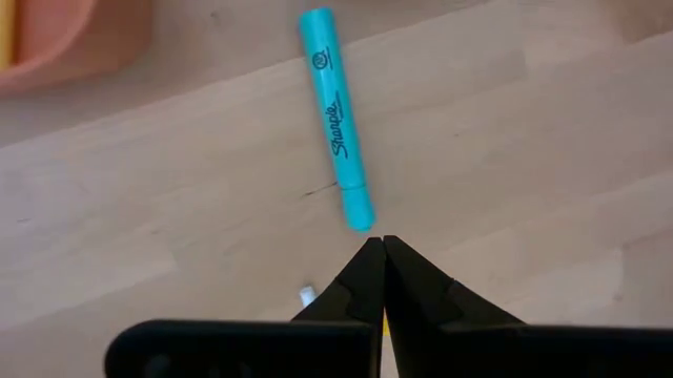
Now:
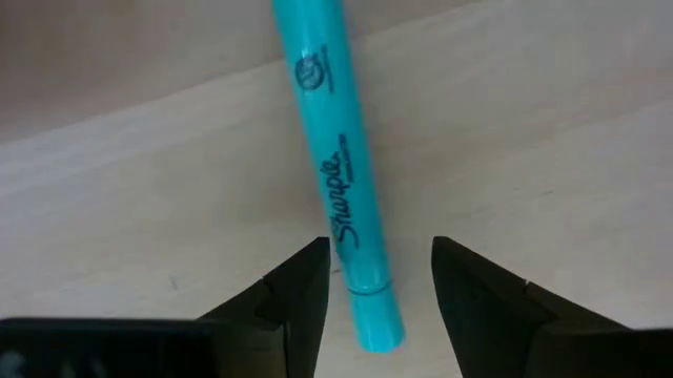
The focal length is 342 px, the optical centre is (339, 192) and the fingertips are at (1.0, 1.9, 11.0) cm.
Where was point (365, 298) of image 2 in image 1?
[350, 191]
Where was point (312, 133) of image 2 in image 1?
[321, 92]
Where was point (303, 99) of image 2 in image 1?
[316, 73]
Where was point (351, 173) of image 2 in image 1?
[342, 113]
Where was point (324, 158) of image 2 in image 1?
[328, 105]
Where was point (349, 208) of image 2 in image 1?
[342, 133]
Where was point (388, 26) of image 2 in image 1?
[360, 38]
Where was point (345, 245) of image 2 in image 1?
[339, 156]
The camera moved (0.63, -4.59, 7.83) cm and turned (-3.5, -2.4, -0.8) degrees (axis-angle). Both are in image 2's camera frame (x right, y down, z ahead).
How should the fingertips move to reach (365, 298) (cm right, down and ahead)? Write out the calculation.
In image 1: (350, 191)
Lens distortion: small
Corrected for the turn = (350, 191) rotated by (3.5, 2.4, 0.8) degrees = (365, 170)
Shift in y = 170 − 298 = -128 px
Pixels from centre = 170 − 192 = -22 px
Depth = (focal length × move down − pixels from centre × move ahead) / shift = (342 × (-4.59) − (-22) × 7.83) / (-128) = (-1569.78 − (-172.26)) / (-128) = -1397.52 / (-128) = 10.9 cm
Right of the camera = (x − centre x) × depth / focal length = (365 − 339) × 10.9 / 342 = 0.8 cm
Down from the camera = (y − centre y) × depth / focal length = (298 − 192) × 10.9 / 342 = 3.4 cm
From the fingertips = (right, down, depth) − fingertips = (0.8, 3.4, 10.9) − (1.0, 1.9, 11.0) = (-0.2, 1.5, -0.1) cm
Between the fingers? maybe
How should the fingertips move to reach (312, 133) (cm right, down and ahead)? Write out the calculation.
In image 1: (321, 92)
Lens distortion: small
Corrected for the turn = (321, 92) rotated by (3.5, 2.4, 0.8) degrees = (337, 69)
Shift in y = 69 − 133 = -64 px
Pixels from centre = 69 − 192 = -123 px
Depth = (focal length × move down − pixels from centre × move ahead) / shift = (342 × (-4.59) − (-123) × 7.83) / (-64) = (-1569.78 − (-963.09)) / (-64) = -606.69 / (-64) = 9.5 cm
Right of the camera = (x − centre x) × depth / focal length = (312 − 339) × 9.5 / 342 = -0.8 cm
Down from the camera = (y − centre y) × depth / focal length = (133 − 192) × 9.5 / 342 = -1.6 cm
From the fingertips = (right, down, depth) − fingertips = (-0.8, -1.6, 9.5) − (1.0, 1.9, 11.0) = (-1.8, -3.5, -1.5) cm
Between the fingers? no
